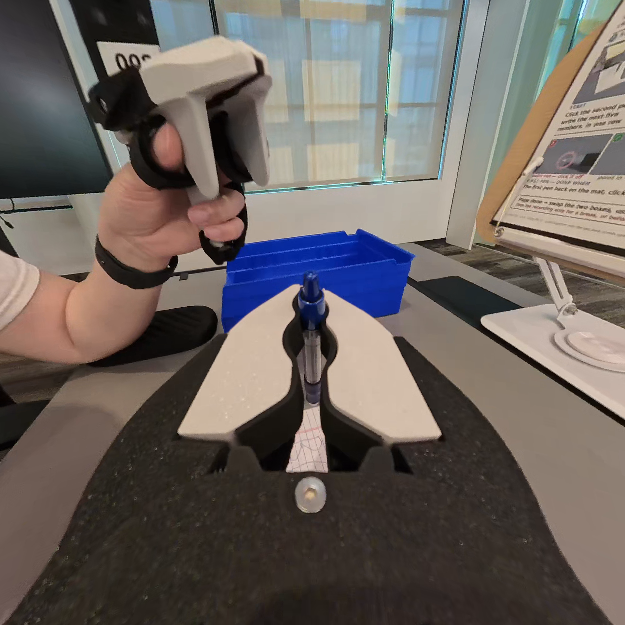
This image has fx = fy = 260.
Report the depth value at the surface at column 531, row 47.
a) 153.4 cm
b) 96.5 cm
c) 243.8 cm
c

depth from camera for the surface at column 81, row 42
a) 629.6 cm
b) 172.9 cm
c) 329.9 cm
b

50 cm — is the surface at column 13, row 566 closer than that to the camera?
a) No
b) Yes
b

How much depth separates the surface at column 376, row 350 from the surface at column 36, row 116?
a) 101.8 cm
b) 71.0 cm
a

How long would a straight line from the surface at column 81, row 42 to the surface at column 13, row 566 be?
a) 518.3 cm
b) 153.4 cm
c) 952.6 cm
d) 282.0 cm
d

